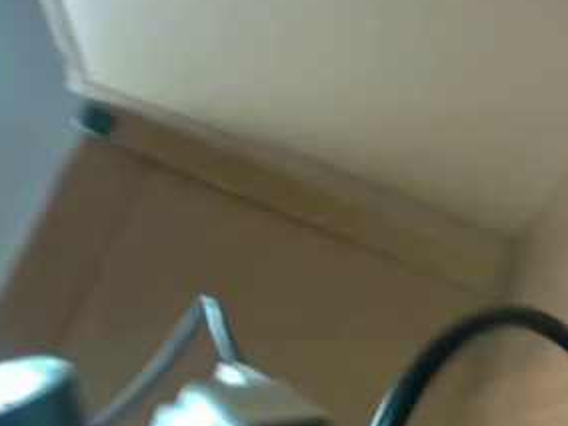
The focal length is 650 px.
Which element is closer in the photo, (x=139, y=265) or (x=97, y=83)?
(x=139, y=265)

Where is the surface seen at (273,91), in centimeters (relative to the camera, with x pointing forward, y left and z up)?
(94.5, 1.3, 17.3)

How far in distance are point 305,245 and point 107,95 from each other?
16.90 inches

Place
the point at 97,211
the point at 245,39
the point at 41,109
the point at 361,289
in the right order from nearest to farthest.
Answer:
the point at 245,39
the point at 361,289
the point at 97,211
the point at 41,109

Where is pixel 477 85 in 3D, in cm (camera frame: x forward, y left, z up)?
(76.0, -23.1, 15.2)

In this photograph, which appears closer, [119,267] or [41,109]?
[119,267]

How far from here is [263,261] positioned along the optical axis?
1041mm

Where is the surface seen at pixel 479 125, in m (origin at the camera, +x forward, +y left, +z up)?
(0.821, -0.252, 0.113)

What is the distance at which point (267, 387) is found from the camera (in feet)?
0.63

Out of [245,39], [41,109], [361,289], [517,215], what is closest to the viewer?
[245,39]

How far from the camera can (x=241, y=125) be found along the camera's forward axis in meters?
1.05

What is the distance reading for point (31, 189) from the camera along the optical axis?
116.73 inches

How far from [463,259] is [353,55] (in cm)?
40.4

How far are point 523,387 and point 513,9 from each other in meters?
0.41

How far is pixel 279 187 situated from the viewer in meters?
1.09

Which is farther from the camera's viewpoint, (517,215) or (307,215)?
(307,215)

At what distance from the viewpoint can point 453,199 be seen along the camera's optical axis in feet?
3.23

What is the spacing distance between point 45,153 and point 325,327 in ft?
7.67

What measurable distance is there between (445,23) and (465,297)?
0.47 m

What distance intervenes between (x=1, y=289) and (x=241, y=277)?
0.37m

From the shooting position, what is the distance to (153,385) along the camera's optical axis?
3.135ft

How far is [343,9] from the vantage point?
74.9 centimetres

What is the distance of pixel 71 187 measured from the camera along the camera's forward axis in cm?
111.7
